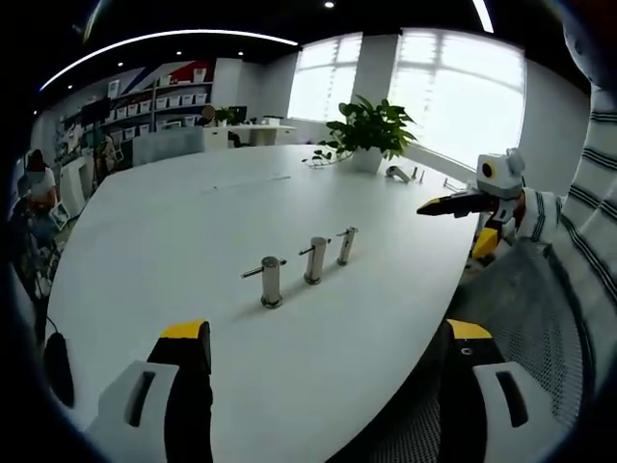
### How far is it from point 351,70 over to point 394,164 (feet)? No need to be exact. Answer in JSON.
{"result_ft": 8}

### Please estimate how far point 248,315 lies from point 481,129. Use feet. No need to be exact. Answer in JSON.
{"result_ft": 9}

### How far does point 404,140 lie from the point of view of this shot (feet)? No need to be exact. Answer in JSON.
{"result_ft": 3}

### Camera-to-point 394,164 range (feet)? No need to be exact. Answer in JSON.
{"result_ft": 4}

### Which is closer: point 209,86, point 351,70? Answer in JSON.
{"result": "point 351,70"}

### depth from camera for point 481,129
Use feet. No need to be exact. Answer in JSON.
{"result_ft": 5}

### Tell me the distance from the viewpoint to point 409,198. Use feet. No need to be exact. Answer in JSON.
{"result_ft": 2}

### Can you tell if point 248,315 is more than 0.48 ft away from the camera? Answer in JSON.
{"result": true}

